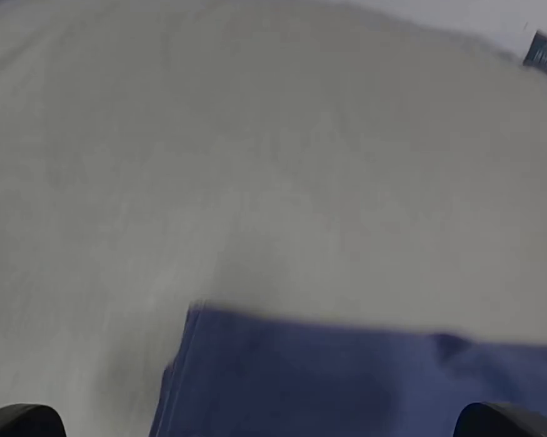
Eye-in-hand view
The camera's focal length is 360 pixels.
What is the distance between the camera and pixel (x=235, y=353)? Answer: About 0.194 m.
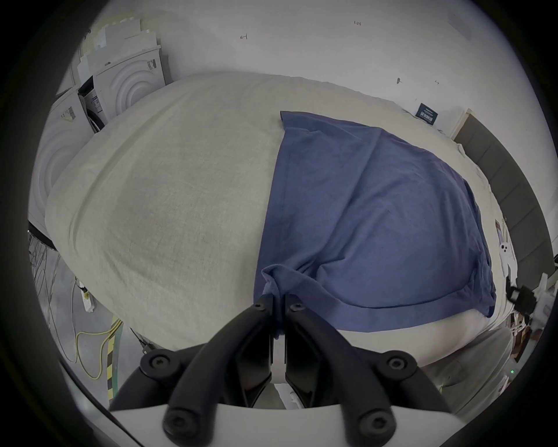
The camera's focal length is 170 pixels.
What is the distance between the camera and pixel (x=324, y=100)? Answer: About 0.443 m.
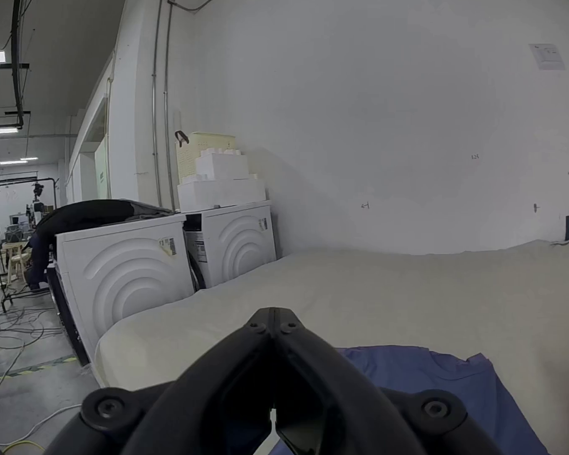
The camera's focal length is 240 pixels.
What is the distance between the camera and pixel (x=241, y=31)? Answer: About 1.544 m.
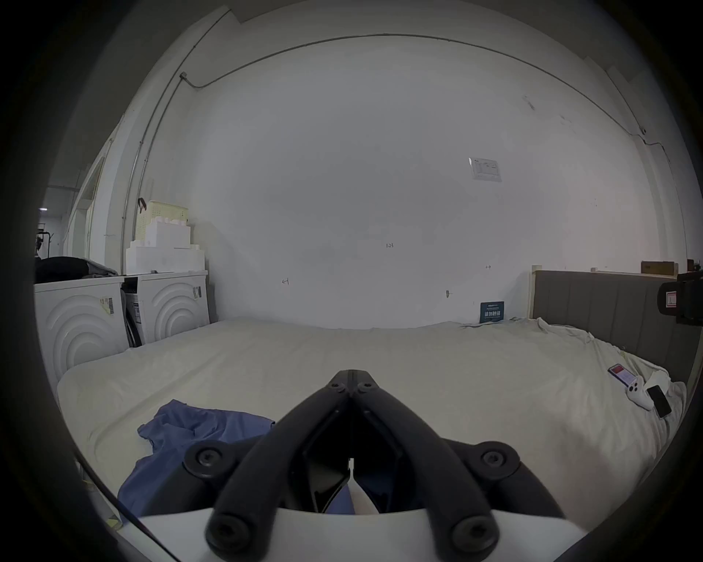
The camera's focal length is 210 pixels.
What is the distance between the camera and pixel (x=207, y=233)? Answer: About 1.341 m.
